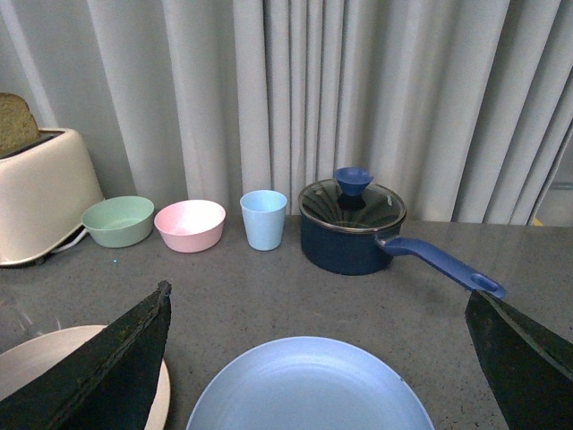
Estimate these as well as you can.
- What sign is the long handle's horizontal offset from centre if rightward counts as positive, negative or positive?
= positive
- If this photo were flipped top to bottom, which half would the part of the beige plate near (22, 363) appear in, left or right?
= left
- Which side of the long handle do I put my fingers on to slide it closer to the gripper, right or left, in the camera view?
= right
